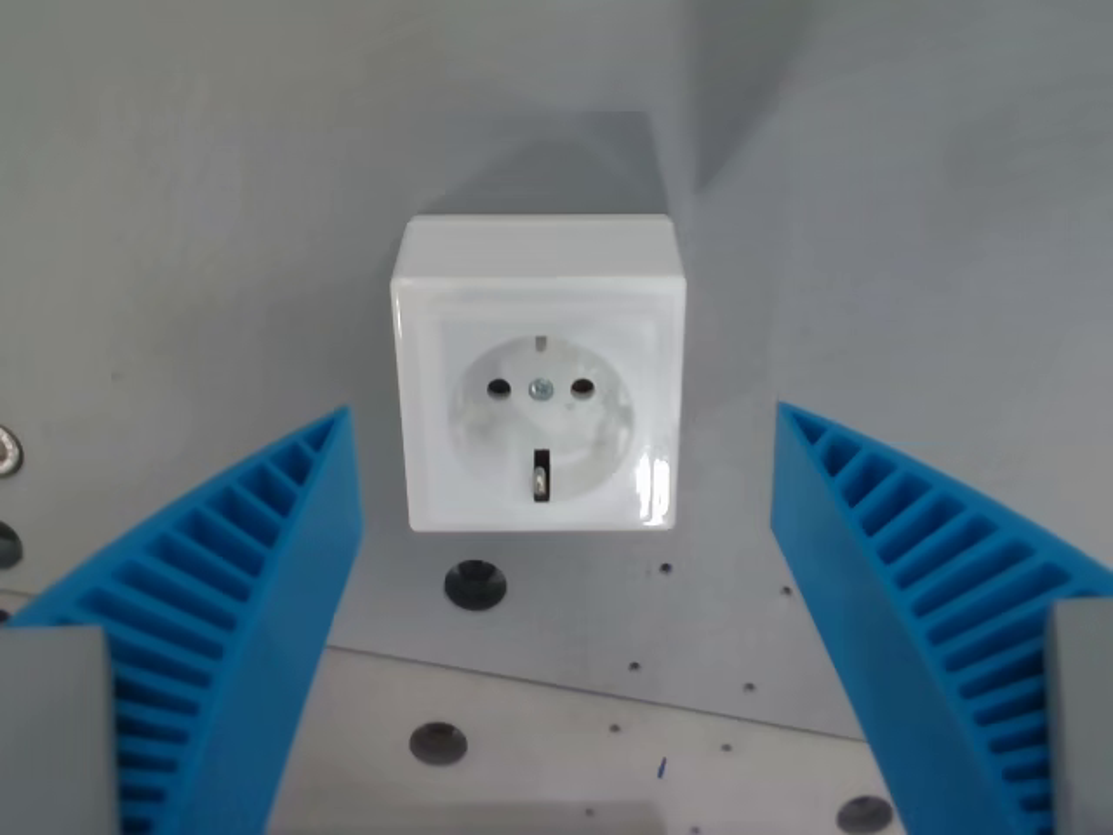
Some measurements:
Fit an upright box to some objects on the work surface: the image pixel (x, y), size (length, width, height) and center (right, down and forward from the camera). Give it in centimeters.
- white power socket: [539, 357]; [6.0, 6.0, 4.9]; [-0.4, -1.3, 24.6] cm

